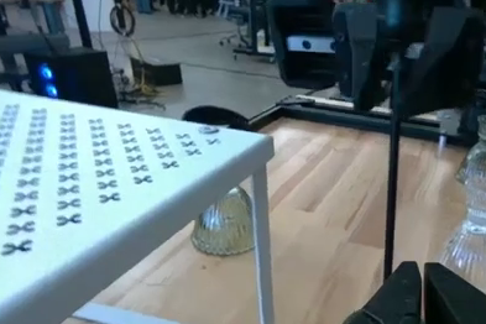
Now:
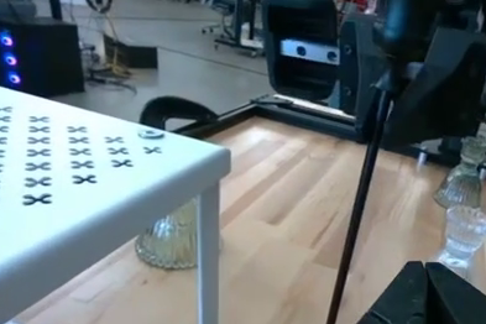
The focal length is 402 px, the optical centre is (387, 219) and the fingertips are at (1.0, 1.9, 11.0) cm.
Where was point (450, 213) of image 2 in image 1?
[468, 184]
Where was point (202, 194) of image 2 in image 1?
[253, 175]
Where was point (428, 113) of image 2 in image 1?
[433, 87]
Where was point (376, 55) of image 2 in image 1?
[370, 38]
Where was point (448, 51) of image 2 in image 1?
[445, 28]
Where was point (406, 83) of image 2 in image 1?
[411, 62]
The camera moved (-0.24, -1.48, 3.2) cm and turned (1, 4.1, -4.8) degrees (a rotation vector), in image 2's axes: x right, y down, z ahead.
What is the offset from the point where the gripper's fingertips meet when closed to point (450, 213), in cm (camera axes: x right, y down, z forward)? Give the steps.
Same point in image 1: (468, 184)
Lens distortion: small
With the camera's turn undone = (468, 184) rotated by (-1, -4.1, 4.8) degrees = (441, 197)
Shift in y = 197 - 213 = -16 px
Pixels from centre = 197 - 219 = -22 px
Depth = (focal length · move down - pixels from centre · move ahead) / shift = (402 · (-1.48) - (-22) · 3.2) / (-16) = (-594.96 - (-70.4)) / (-16) = -524.56 / (-16) = 32.8 cm
Right of the camera = (x - centre x) · depth / focal length = (450 - 387) · 32.8 / 402 = 5.1 cm
Down from the camera = (y - centre y) · depth / focal length = (213 - 219) · 32.8 / 402 = -0.5 cm
Offset = (right, down, depth) - fingertips = (5.1, -0.5, 32.8) - (1.0, 1.9, 11.0) = (4.1, -2.4, 21.8) cm
If I closed now, would that point be between the fingertips? no
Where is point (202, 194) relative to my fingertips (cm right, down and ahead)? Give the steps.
Same point in image 1: (253, 175)
Lens distortion: small
With the camera's turn undone = (253, 175) rotated by (-1, -4.1, 4.8) degrees = (225, 168)
Shift in y = 168 - 194 = -26 px
Pixels from centre = 168 - 219 = -51 px
Depth = (focal length · move down - pixels from centre · move ahead) / shift = (402 · (-1.48) - (-51) · 3.2) / (-26) = (-594.96 - (-163.2)) / (-26) = -431.76 / (-26) = 16.6 cm
Right of the camera = (x - centre x) · depth / focal length = (202 - 387) · 16.6 / 402 = -7.6 cm
Down from the camera = (y - centre y) · depth / focal length = (194 - 219) · 16.6 / 402 = -1.0 cm
Offset = (right, down, depth) - fingertips = (-7.6, -1.0, 16.6) - (1.0, 1.9, 11.0) = (-8.6, -2.9, 5.6) cm
If I closed now, would that point be between the fingertips? no
